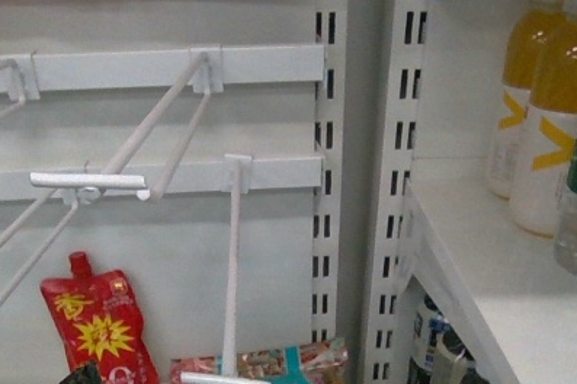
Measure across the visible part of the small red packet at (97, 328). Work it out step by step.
Actual size ≈ 8.8 cm
Edges: (63, 341), (140, 312)
Size in the image = √((140 - 63)² + (341 - 312)²) = 82 px
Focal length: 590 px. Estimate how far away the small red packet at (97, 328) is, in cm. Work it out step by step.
Distance = focal length × actual size / size in the image = 590 × 8.8 / 82 = 63.3 cm
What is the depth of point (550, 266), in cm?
43.6
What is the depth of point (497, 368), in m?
0.355
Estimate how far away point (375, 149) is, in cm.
58.4
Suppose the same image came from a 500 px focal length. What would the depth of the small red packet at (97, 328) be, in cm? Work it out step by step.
Distance = focal length × actual size / size in the image = 500 × 8.8 / 82 = 53.7 cm
